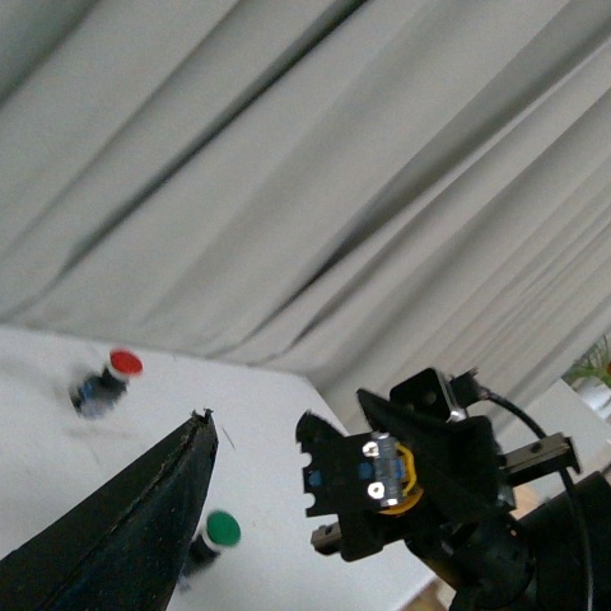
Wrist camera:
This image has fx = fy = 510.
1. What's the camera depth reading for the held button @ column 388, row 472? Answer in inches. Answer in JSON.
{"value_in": 8.8}
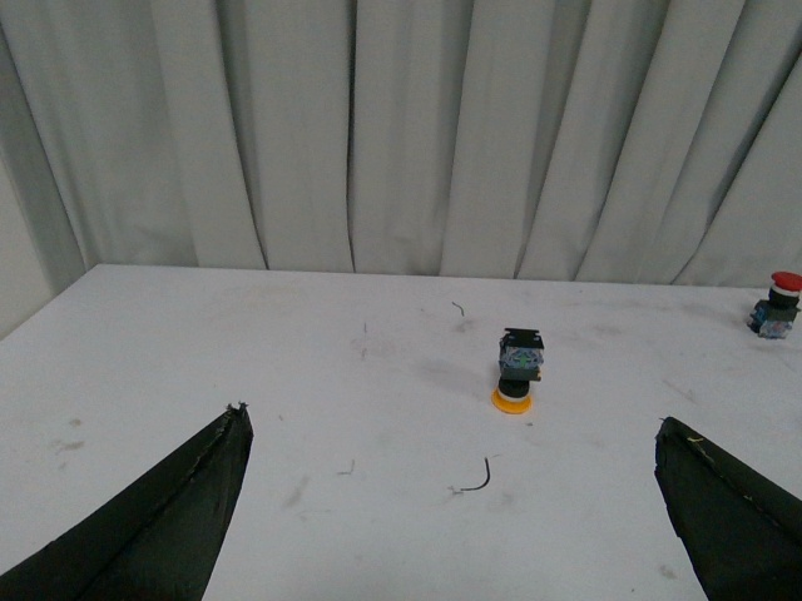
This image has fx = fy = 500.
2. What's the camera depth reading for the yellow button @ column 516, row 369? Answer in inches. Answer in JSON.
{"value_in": 17.8}
